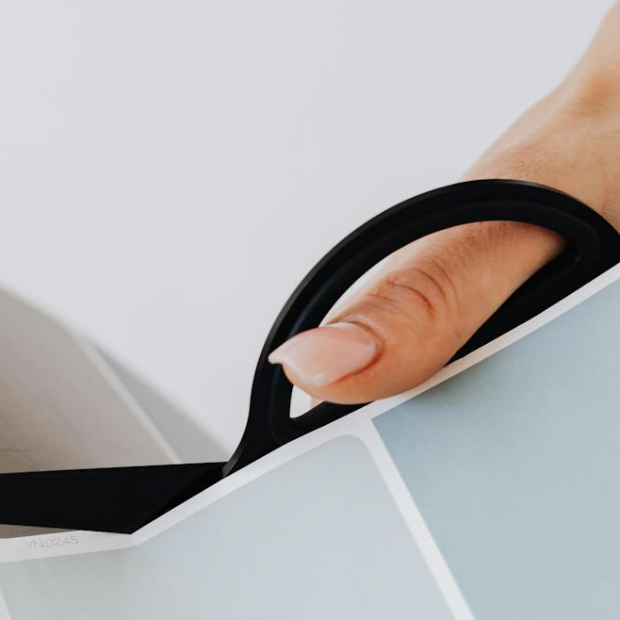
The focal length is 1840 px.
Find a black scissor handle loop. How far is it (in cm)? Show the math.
Pixel: (400, 233)
Edges: (226, 466), (580, 201)
Span in the image = sqrt((580 - 226)^2 + (466 - 201)^2) = 442 px
Real span ≈ 9.9 cm
Depth = focal length * real span / span in the image = 1840 * 9.9 / 442 = 41.2 cm
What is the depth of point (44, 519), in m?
0.421
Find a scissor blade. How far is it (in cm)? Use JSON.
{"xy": [26, 495], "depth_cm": 42.2}
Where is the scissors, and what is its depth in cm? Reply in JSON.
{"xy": [268, 385], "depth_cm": 41.1}
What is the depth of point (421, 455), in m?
0.394
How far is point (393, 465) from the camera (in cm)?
39.7
